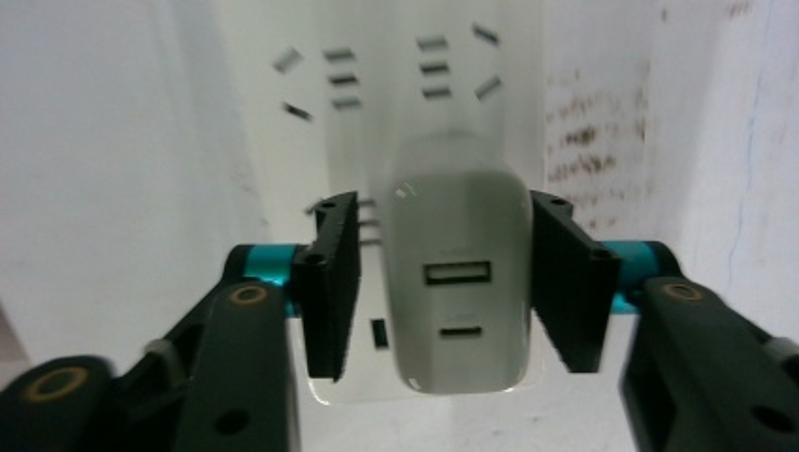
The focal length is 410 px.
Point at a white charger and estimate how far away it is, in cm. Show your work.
Position in the image: (453, 202)
Opposite edges: (385, 262), (530, 262)
Apparent span = 530 − 385 = 145 px
Physical span ≈ 3.2 cm
Distance from the camera = focal length × physical span ÷ apparent span = 410 × 3.2 ÷ 145 = 9.0 cm
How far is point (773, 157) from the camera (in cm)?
14.7
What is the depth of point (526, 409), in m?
0.188
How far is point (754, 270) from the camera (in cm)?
16.3
